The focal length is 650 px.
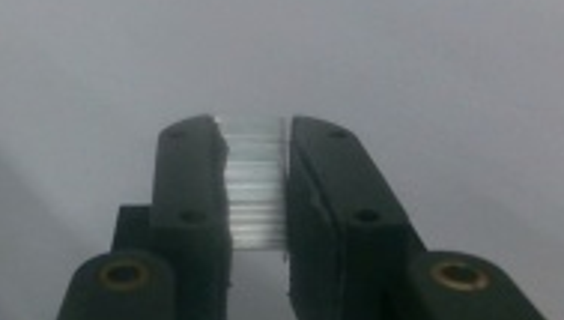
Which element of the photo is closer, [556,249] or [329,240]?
[329,240]

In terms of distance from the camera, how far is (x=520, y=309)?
0.068 meters

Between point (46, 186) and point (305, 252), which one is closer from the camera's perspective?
point (305, 252)

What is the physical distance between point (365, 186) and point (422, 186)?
76 millimetres

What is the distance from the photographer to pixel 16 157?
0.149 metres

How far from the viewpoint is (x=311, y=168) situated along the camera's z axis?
0.090 metres

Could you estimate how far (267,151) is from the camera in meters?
0.105

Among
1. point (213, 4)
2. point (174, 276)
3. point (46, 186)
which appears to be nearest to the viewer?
point (174, 276)

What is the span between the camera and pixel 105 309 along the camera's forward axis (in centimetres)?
6.3

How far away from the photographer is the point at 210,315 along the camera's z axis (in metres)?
0.077

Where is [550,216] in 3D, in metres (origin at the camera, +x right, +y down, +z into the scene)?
(0.060, 0.013, 0.157)

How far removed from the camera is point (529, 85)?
174 millimetres

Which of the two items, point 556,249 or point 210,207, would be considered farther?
point 556,249

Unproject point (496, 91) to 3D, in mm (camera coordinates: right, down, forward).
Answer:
(54, -18, 172)

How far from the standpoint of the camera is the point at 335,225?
7.8cm

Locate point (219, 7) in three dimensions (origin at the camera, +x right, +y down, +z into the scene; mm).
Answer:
(-17, -42, 176)

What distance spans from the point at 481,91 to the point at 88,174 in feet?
0.330

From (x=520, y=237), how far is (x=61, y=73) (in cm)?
11.7

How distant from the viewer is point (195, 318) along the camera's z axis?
7.6 cm

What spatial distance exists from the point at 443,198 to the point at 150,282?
102mm

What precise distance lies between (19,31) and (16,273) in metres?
0.067

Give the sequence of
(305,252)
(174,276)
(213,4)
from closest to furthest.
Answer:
(174,276), (305,252), (213,4)
